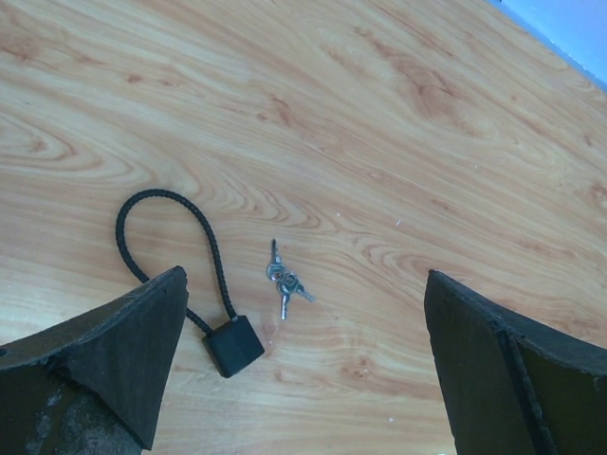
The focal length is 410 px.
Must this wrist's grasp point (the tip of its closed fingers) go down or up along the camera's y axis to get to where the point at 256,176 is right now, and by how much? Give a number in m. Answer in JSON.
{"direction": "up", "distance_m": 0.059}

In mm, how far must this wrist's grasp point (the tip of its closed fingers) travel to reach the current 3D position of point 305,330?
189

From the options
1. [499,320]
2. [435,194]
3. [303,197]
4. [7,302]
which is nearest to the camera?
[499,320]

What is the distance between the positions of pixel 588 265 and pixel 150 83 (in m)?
0.537

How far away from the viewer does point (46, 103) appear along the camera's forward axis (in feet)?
0.869

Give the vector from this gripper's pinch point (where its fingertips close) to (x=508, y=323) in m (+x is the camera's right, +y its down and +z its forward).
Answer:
(0.048, 0.004, -0.054)

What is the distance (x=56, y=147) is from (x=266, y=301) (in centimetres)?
17.7

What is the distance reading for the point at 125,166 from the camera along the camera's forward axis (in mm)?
282

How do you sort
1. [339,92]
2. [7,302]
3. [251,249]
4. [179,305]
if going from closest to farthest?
[179,305] < [7,302] < [251,249] < [339,92]

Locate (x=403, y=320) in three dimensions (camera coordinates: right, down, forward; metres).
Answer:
(0.091, 0.085, 0.371)

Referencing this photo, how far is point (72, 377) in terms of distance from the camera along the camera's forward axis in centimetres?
7.7

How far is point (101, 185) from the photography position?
0.274 meters

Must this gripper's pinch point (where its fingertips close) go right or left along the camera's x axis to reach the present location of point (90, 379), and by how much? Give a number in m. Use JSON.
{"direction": "left", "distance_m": 0.044}

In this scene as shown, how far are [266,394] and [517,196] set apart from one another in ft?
1.149

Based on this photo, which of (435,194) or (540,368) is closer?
(540,368)

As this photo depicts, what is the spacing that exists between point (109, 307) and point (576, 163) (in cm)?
58.5

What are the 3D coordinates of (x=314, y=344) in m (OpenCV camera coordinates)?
(0.009, 0.094, 0.330)

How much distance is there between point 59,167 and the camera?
0.264m

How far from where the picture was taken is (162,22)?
30.4cm

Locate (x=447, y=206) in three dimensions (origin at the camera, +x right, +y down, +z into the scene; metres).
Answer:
(0.145, -0.021, 0.411)

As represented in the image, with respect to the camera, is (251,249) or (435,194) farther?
(435,194)

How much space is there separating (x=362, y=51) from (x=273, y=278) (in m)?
0.229

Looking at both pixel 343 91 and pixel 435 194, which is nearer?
pixel 343 91

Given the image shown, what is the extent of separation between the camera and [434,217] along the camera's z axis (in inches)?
15.82

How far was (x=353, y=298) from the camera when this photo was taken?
1.149 ft

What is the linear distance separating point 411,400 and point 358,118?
0.854ft

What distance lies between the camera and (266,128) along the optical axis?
332 millimetres
